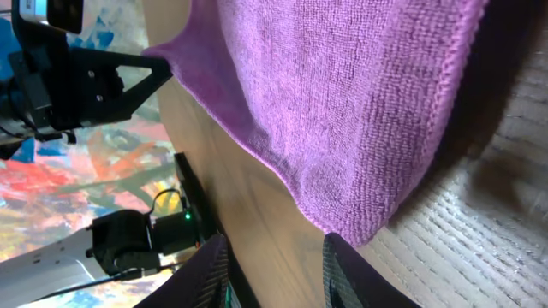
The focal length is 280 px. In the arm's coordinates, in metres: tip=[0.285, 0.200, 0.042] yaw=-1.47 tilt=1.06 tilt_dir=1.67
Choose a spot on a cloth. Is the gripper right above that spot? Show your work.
Cloth: at (351, 224)
Spot straight below the gripper: (349, 221)
Gap right in the image ≈ 0.000 m
Gap up in the image ≈ -0.001 m
Image right, in the arm's axes = (cos(yaw), sin(yaw)) = (cos(-1.47), sin(-1.47)) = (0.101, -0.995)
Image up, in the arm's axes = (-sin(yaw), cos(yaw)) = (0.995, 0.101)
Move = gap right · image right + gap up · image up = 0.000 · (0.101, -0.995) + (-0.001) · (0.995, 0.101) = (-0.001, 0.000) m
Target = tip + move = (0.285, 0.200) + (-0.001, 0.000) = (0.284, 0.200) m
Length of the move = √((-0.001)² + 0.000²) = 0.001 m
Lined up (within 0.02 m)? 0.001 < 0.02, so yes
